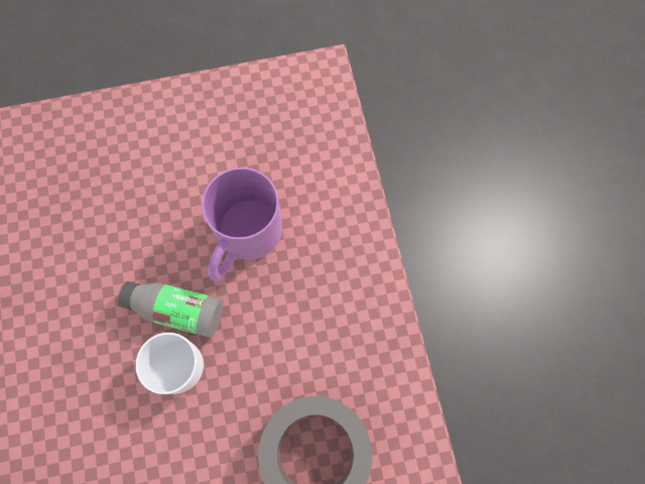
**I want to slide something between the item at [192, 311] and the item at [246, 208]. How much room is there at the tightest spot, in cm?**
1.9

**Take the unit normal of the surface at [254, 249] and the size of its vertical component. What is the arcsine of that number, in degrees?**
2

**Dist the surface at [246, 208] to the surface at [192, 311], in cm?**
14.5

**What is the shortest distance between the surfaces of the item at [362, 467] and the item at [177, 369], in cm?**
9.1

